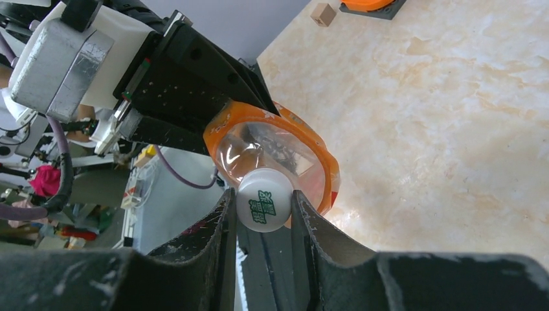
| nearest to gripper (the bottle | the white cap at 263,195) | The white cap. |
